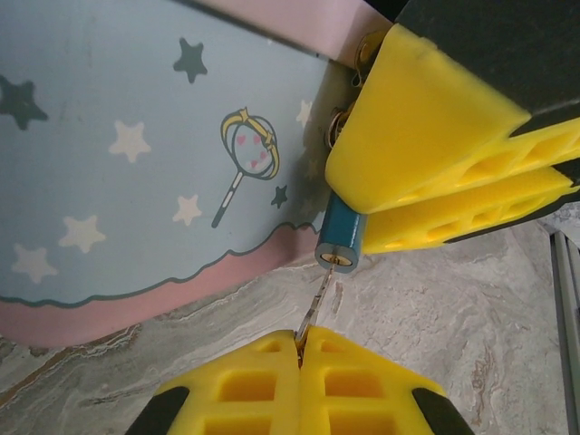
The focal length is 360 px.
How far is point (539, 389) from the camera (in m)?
0.28
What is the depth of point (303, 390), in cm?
6.3
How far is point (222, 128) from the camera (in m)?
0.07
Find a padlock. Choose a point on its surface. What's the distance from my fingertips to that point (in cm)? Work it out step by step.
Where the fingertips would meet: at (295, 349), depth ~ 9.3 cm
Padlock: at (343, 240), depth ~ 8.7 cm
Forward = object depth - fingertip depth = 8.7 - 9.3 = -0.6 cm
Right of the fingertips ~ 1.1 cm
Down from the fingertips ~ -2.9 cm
Straight-line distance = sqrt(forward**2 + right**2 + down**2) = sqrt((-0.6)**2 + 1.1**2 + (-2.9)**2) = 3.2 cm
